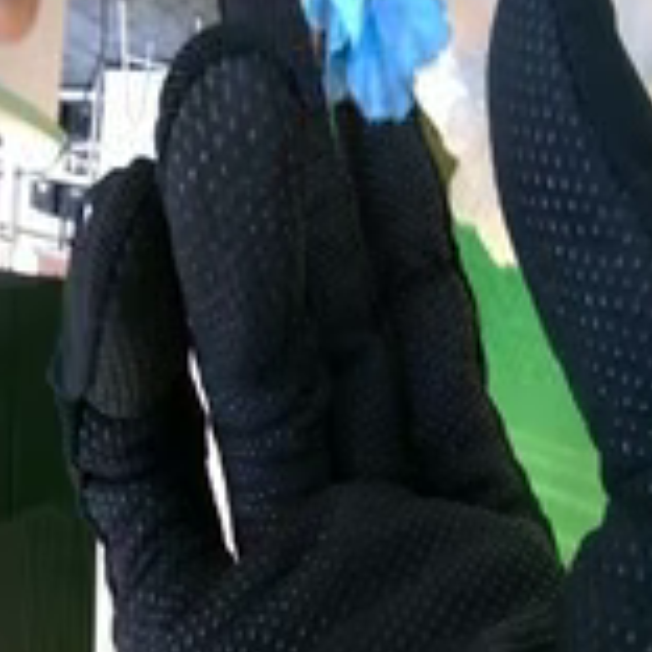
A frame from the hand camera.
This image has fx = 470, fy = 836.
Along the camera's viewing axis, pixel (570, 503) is 70 centimeters out.
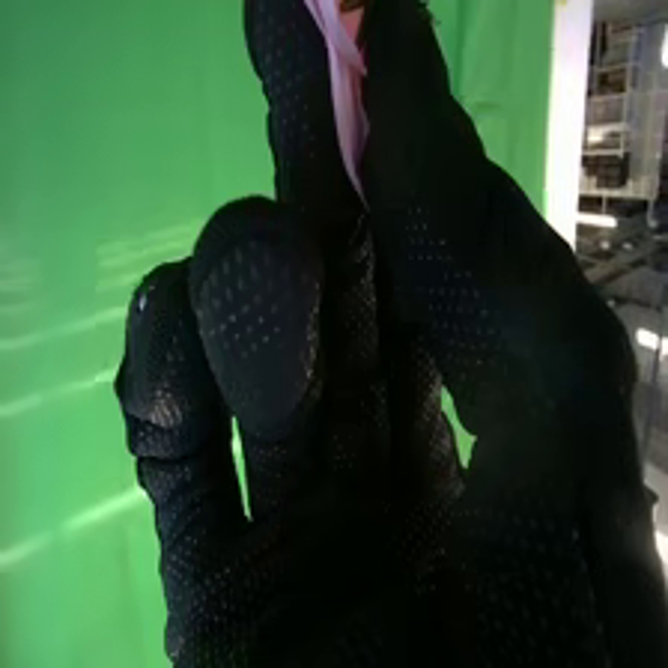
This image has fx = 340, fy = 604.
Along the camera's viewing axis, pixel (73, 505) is 62 centimeters out.
